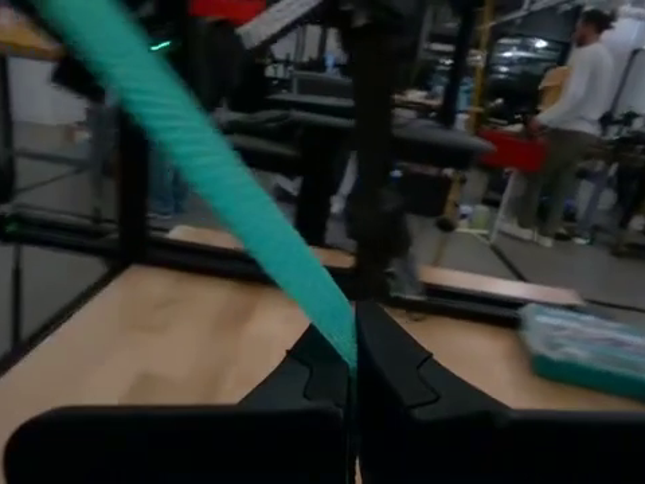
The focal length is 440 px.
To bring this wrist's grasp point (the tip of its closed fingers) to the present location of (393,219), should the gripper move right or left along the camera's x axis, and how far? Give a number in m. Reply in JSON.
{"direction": "right", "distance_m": 0.090}

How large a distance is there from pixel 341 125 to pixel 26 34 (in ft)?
7.77

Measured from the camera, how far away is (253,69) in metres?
0.35

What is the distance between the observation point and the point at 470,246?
368.5 centimetres

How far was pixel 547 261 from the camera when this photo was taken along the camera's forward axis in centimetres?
365.1

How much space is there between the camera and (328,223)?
109.6 centimetres

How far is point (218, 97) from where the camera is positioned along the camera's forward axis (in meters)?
0.31

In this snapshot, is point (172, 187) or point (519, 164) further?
point (519, 164)

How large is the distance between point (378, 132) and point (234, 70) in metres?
0.25

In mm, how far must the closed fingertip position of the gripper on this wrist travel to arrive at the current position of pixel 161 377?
385

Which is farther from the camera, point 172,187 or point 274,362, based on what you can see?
point 172,187

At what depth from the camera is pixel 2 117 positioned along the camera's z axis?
2605 mm

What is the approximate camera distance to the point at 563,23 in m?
4.53

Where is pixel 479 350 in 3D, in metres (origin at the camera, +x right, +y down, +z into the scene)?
(0.205, 0.143, 0.582)

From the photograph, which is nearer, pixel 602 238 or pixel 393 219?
pixel 393 219

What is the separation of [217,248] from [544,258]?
3589 mm

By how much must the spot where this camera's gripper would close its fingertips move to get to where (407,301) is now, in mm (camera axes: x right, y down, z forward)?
(119, 69, 536)

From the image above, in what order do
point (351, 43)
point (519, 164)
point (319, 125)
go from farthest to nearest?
1. point (519, 164)
2. point (319, 125)
3. point (351, 43)

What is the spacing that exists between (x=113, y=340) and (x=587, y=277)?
12.260 feet

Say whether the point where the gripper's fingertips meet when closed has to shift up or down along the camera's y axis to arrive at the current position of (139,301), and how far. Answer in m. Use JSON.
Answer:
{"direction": "down", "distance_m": 0.059}

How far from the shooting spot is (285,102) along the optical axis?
1.09 meters

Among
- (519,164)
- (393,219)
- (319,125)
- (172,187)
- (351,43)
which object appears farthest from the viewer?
(519,164)

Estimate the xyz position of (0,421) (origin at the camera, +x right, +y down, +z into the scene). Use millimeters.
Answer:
(-272, 151, 350)

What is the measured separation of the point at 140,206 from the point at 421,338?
0.44 m

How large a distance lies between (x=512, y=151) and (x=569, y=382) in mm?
3381

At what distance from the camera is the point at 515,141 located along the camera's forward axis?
352.9 centimetres

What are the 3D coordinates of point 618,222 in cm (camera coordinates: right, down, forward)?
(283.7, -18.6, 429.0)
